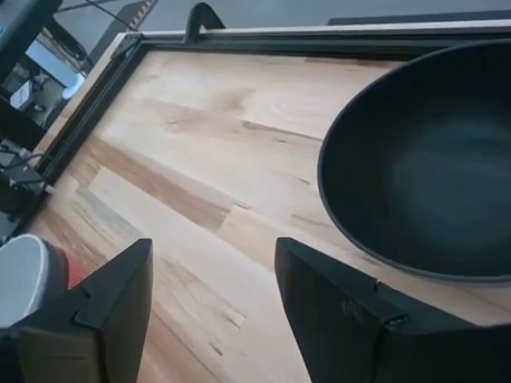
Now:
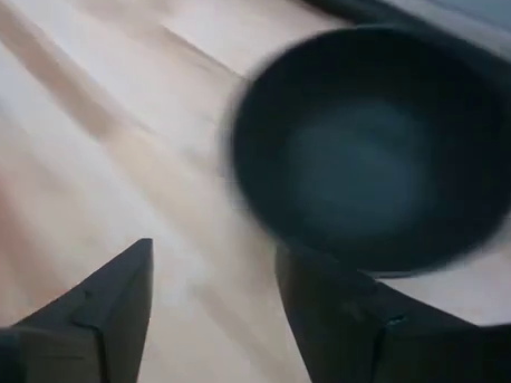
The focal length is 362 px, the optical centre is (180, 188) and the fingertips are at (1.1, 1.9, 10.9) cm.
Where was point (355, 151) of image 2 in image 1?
[460, 166]
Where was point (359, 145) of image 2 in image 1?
[463, 160]
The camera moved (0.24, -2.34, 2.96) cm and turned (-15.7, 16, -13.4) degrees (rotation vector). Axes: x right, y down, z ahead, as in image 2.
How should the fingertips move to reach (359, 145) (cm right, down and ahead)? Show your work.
In image 1: (463, 160)
Lens distortion: small
Corrected for the turn = (463, 160) rotated by (15.7, -16, 13.4) degrees = (343, 118)
Shift in y = 118 - 145 = -27 px
Pixels from centre = 118 - 188 = -70 px
Depth = (focal length · move down - pixels from centre · move ahead) / shift = (362 · (-2.34) - (-70) · 2.96) / (-27) = (-847.08 - (-207.2)) / (-27) = -639.88 / (-27) = 23.7 cm
Right of the camera = (x - centre x) · depth / focal length = (359 - 180) · 23.7 / 362 = 11.7 cm
Down from the camera = (y - centre y) · depth / focal length = (145 - 188) · 23.7 / 362 = -2.8 cm
Offset = (right, down, depth) - fingertips = (11.7, -2.8, 23.7) - (1.1, 1.9, 10.9) = (10.6, -4.7, 12.8) cm
Between the fingers? no
